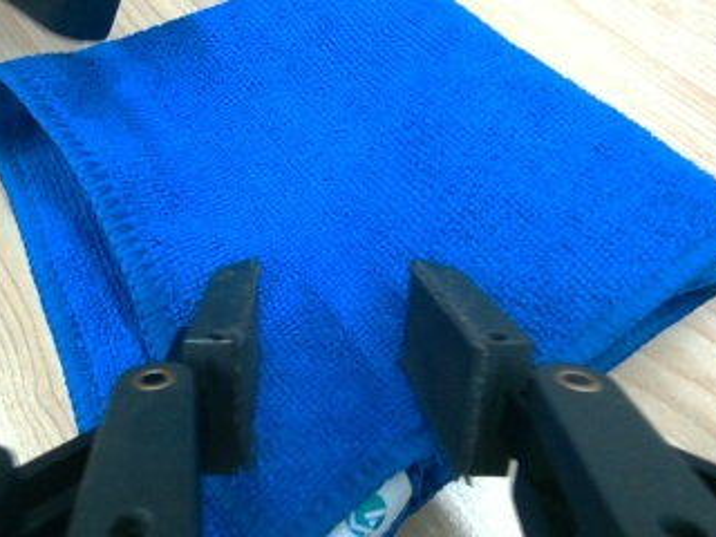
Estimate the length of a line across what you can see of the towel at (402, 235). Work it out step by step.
Actual size ~ 15.2 cm
Edge pixels: (52, 331), (682, 160)
Apparent size = sqrt((682 - 52)**2 + (331 - 160)**2) = 653 px
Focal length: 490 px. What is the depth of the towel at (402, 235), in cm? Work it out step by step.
Depth = focal length * actual size / apparent size = 490 * 15.2 / 653 = 11.4 cm
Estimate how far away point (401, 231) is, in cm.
10.0
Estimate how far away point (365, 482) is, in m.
0.08
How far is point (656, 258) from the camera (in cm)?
10.5
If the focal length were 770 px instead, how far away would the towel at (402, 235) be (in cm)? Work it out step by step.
Depth = focal length * actual size / apparent size = 770 * 15.2 / 653 = 17.9 cm
